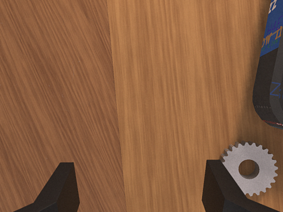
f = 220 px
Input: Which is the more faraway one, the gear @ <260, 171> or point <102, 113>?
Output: point <102, 113>
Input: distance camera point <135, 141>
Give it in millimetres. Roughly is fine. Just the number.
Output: 187
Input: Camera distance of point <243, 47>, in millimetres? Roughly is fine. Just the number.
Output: 173
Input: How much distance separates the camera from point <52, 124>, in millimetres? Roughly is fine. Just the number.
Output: 197
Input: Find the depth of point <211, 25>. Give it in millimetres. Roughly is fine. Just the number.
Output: 176
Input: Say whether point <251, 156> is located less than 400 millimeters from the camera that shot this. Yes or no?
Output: Yes
